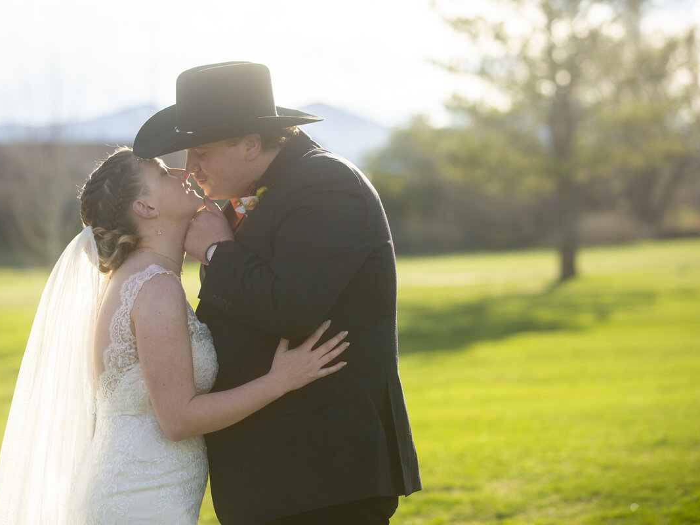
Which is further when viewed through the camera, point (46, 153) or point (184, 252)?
point (46, 153)

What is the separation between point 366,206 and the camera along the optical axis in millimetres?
2529

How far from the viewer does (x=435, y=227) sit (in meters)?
54.9

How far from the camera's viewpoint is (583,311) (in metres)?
22.7

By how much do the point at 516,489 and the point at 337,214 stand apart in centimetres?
511

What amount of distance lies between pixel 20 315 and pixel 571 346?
20.3 meters

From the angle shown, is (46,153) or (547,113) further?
(46,153)

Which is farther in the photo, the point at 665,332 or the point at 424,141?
the point at 424,141

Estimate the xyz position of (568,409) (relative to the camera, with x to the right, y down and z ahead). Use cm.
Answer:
(311, 210, 1069)

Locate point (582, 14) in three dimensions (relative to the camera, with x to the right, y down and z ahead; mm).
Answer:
(8667, -9266, 27967)

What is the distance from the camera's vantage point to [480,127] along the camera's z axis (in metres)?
29.2

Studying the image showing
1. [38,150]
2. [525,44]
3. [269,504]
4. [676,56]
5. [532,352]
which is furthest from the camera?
[676,56]

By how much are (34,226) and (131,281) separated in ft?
120

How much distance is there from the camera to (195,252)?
270 cm

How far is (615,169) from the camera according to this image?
37.5 metres

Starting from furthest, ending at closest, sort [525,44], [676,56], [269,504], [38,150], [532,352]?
[676,56] > [38,150] > [525,44] > [532,352] > [269,504]

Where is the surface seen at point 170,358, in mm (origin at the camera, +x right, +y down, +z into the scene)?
(-620, 331, 2591)

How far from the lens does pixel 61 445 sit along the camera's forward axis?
3112 mm

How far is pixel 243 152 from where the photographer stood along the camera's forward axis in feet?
8.99

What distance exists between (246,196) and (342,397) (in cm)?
83

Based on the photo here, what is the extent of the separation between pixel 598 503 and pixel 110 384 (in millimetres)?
4740

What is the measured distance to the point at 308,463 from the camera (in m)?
2.59

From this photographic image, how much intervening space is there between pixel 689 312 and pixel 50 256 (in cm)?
2558
